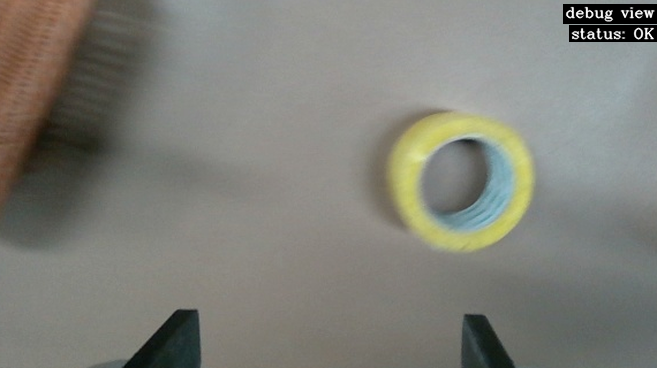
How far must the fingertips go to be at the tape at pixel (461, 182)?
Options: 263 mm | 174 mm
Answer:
263 mm
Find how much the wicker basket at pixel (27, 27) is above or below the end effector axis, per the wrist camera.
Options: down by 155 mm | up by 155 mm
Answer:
up by 155 mm
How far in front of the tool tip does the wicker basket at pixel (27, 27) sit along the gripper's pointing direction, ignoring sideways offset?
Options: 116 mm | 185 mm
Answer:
185 mm
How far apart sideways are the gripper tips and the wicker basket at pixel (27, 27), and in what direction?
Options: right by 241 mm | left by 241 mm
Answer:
left by 241 mm
